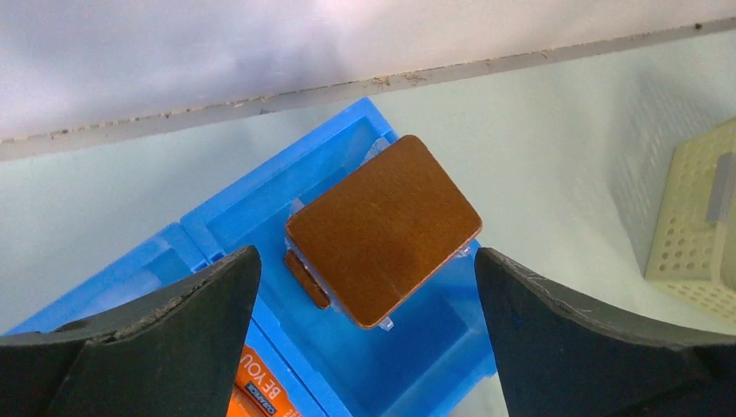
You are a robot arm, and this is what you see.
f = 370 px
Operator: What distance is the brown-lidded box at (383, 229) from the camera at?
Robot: 6.8 in
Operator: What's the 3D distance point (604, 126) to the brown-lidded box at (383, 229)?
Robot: 16.6 in
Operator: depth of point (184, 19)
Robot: 9.8 in
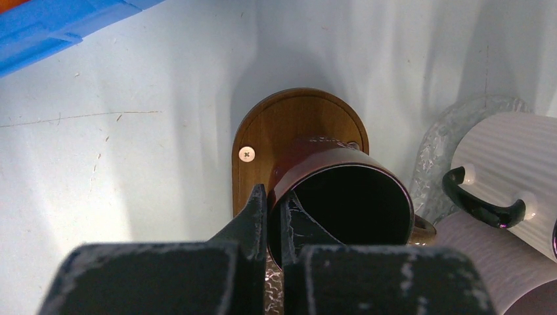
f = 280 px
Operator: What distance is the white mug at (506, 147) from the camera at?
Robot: 7.7 in
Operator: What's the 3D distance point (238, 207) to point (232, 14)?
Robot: 5.4 in
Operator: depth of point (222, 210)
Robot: 9.5 in
